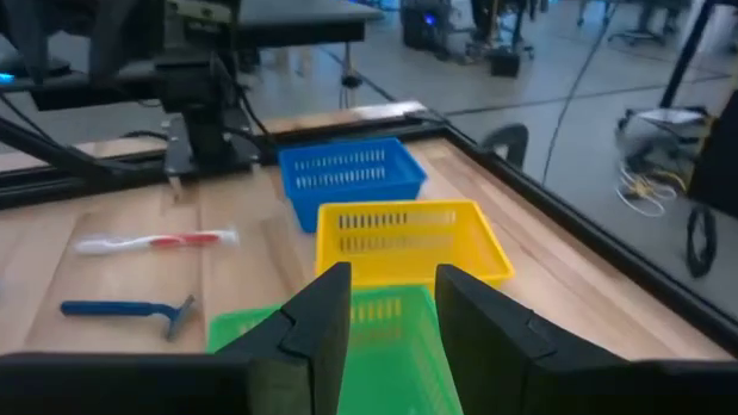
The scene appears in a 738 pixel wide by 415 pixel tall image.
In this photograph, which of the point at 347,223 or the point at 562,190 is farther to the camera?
the point at 562,190

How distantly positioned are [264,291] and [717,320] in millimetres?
382

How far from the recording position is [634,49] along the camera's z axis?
4.79m

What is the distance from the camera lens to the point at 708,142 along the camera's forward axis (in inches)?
73.38

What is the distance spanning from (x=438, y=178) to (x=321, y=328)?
1.590 feet

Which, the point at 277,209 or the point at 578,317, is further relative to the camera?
the point at 277,209

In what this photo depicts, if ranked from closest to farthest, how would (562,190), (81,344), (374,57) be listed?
(81,344), (562,190), (374,57)

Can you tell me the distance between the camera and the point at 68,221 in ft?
1.45

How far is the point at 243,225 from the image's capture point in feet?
1.44

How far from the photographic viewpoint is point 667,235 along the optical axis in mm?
1790

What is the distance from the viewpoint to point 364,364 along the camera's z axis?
11.45 inches

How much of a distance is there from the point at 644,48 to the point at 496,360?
6.12 metres

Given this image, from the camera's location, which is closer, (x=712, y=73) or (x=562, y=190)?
(x=562, y=190)

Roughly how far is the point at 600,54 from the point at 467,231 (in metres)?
5.42

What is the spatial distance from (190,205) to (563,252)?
432 millimetres

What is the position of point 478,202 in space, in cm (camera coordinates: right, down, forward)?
(13.7, -0.7, 48.6)

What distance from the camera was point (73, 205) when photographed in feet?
1.54

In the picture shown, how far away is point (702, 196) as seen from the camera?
1952 mm

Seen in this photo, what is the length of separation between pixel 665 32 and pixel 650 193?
4.10m

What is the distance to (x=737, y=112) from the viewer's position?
5.718 ft

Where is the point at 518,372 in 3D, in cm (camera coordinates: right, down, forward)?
(2.4, 2.6, 6.2)

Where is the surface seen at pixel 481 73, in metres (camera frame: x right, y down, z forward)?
(1.170, -1.402, 4.061)

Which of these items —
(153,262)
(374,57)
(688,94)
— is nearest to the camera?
(153,262)
